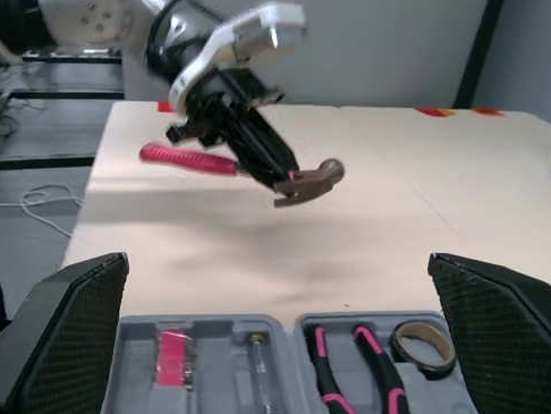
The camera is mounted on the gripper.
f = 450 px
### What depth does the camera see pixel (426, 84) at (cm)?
83.7

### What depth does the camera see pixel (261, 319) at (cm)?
30.5

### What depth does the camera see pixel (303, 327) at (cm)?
30.8

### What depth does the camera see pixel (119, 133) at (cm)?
61.0

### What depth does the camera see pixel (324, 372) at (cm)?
27.5

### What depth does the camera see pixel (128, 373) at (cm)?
27.1

